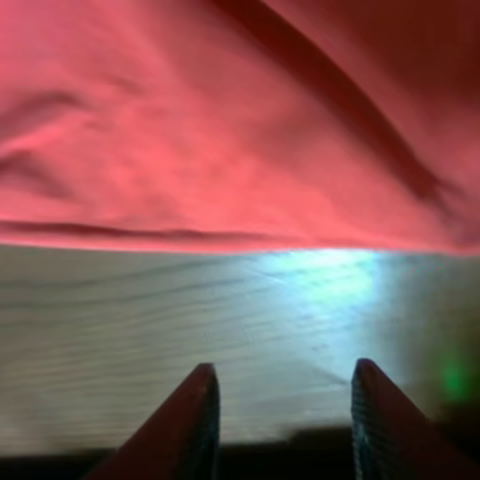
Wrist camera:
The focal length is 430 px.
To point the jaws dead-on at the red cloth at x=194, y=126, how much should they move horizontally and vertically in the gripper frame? Shift 28 mm left and 47 mm up.
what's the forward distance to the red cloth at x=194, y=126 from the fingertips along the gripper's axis I'd say 66 mm.
